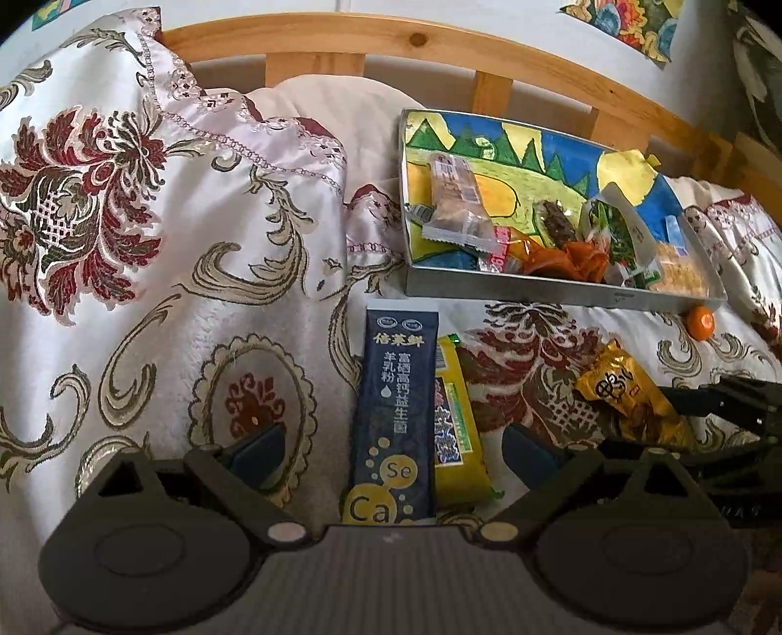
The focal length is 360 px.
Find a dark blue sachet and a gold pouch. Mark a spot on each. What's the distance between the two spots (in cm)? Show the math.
Dark blue sachet: pixel (397, 391), depth ≈ 18.1 cm
Gold pouch: pixel (630, 391), depth ≈ 19.9 cm
Gap across the image ≈ 15.3 cm
Depth gap = 19.9 - 18.1 = 1.8 cm
Distance = sqrt(gap across the image^2 + depth gap^2) = sqrt(15.3^2 + 1.8^2) = 15.4 cm
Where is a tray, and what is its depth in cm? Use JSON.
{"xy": [561, 288], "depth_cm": 25.7}
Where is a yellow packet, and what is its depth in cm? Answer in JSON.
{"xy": [457, 419], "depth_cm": 18.4}
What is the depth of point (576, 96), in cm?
36.9
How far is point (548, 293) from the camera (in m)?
0.262
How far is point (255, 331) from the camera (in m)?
0.168
